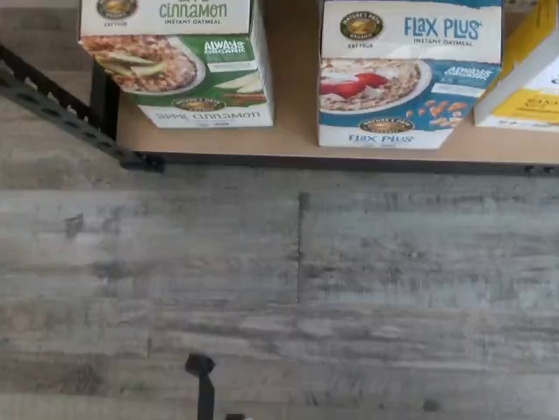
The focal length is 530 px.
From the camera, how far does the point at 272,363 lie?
0.623m

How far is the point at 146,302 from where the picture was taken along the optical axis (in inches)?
25.37

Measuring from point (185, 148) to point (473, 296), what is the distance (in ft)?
1.210

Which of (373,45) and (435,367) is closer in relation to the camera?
(373,45)

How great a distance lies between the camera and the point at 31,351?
65.0 centimetres

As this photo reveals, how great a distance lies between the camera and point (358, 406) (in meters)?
0.609

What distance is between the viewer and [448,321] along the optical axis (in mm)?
610

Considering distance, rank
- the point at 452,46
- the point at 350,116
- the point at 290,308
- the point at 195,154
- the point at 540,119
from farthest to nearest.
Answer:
the point at 290,308
the point at 195,154
the point at 540,119
the point at 350,116
the point at 452,46

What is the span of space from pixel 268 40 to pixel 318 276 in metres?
0.274

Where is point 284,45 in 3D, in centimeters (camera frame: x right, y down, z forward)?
(0.6, -17.9, 58.2)

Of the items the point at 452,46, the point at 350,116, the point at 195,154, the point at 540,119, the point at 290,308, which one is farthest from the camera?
the point at 290,308

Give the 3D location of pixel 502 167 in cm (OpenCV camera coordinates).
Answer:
(24.5, -4.7, 58.2)

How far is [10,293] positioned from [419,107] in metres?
0.533

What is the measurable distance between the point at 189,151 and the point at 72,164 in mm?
188

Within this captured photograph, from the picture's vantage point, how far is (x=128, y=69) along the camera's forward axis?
0.426 meters

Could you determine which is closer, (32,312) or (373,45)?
(373,45)

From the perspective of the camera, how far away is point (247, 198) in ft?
2.127

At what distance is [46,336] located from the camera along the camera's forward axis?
651 mm

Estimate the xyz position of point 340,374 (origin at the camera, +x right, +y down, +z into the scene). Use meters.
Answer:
(0.072, 0.192, 0.615)

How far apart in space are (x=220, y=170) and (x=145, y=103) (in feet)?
0.572

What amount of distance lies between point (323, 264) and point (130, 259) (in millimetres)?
237

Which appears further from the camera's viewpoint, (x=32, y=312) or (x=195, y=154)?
(x=32, y=312)

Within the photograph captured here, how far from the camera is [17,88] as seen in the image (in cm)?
37.5
